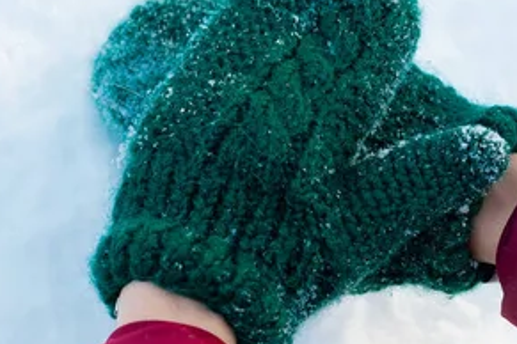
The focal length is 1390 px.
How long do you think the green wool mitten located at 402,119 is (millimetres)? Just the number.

230

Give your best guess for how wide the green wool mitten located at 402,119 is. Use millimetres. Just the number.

126

